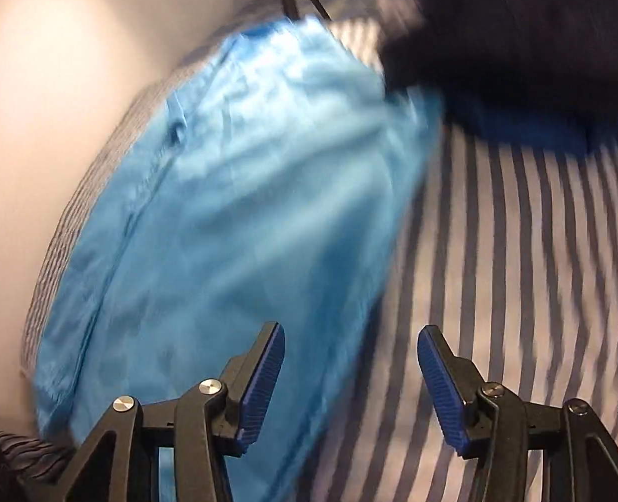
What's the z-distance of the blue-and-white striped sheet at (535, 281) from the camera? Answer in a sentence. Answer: The blue-and-white striped sheet at (535, 281) is at a depth of 16.4 cm.
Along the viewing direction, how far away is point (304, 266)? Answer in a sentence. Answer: In this image, the depth of point (304, 266) is roughly 22.1 cm.
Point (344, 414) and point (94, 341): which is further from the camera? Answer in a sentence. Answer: Of point (344, 414) and point (94, 341), the more distant from the viewpoint is point (94, 341).
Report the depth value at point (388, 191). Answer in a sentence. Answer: The camera is separated from point (388, 191) by 22.4 cm.
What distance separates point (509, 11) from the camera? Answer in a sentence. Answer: Point (509, 11) is at a depth of 12.1 cm.
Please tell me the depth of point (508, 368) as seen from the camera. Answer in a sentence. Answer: From where the picture was taken, point (508, 368) is about 15.3 cm away.
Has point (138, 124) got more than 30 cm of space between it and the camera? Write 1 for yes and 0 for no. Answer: 1
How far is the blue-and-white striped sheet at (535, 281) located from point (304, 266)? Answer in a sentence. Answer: The straight-line distance between the blue-and-white striped sheet at (535, 281) and point (304, 266) is 16.7 cm.
